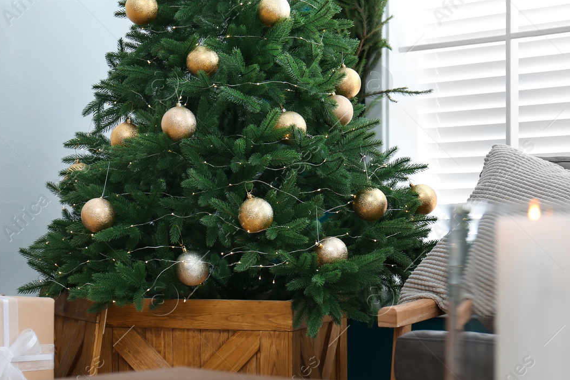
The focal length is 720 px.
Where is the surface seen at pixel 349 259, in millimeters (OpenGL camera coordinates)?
(166, -178, -1856)

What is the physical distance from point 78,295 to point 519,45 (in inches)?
76.0

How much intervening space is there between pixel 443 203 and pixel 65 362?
1.64 metres

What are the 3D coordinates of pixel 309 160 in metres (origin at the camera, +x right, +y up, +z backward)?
(0.06, 0.08, -1.92)

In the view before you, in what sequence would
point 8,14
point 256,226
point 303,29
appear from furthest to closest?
point 8,14
point 303,29
point 256,226

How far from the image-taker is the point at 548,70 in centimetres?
275

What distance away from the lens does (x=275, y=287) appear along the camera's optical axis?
2.03m

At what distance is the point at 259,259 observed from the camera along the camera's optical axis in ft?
6.21

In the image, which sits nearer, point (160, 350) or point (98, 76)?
point (160, 350)

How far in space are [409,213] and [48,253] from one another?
3.45ft

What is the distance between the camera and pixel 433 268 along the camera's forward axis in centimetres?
191

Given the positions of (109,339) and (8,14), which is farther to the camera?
(8,14)

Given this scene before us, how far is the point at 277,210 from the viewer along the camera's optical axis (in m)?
1.84

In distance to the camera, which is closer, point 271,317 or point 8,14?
point 271,317

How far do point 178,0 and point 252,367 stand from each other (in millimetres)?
1088

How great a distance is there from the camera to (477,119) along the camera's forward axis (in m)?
2.92

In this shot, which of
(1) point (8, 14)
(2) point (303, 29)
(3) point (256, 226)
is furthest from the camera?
(1) point (8, 14)

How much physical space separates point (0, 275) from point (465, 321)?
2577mm

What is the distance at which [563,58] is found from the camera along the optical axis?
107 inches

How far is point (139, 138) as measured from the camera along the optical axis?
1.91 m

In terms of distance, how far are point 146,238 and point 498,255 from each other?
162 centimetres

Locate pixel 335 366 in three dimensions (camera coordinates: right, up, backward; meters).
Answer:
(0.15, -0.54, -2.21)

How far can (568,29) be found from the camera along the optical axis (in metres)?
2.69
